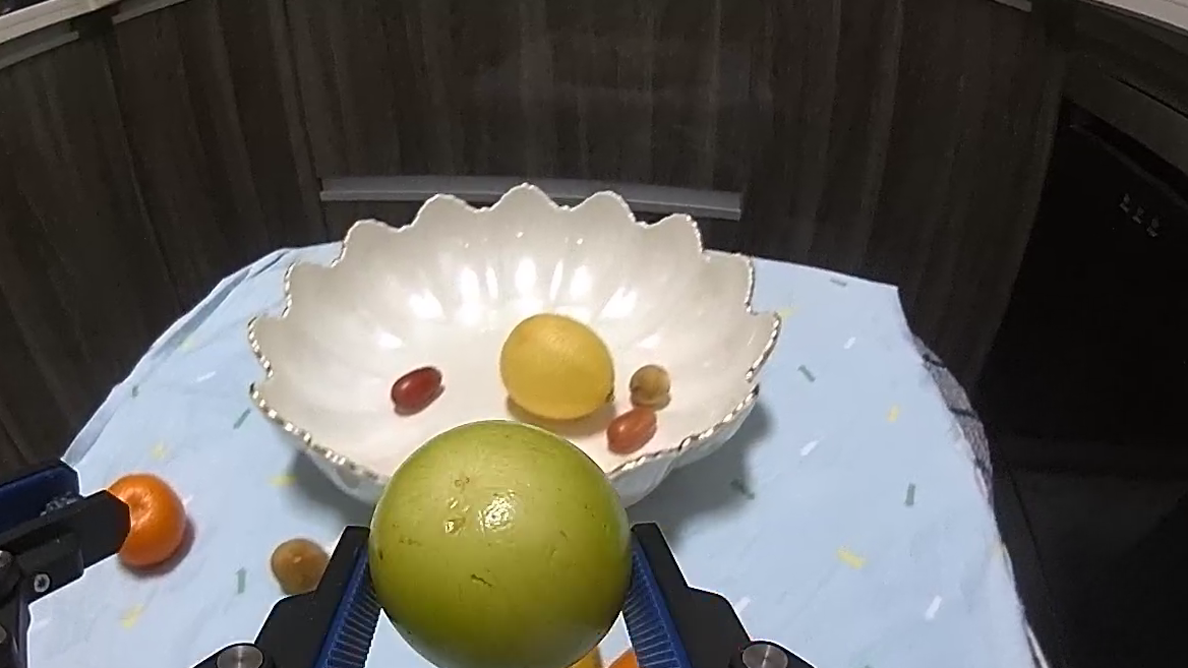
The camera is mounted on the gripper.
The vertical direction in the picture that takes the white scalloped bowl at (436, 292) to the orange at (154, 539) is down.
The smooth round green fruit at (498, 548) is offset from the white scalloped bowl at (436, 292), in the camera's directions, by 0.044 metres right, 0.083 metres down and 0.342 metres back.
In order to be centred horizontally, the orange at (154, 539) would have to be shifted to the right.
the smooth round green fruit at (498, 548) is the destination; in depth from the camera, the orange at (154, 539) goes closer
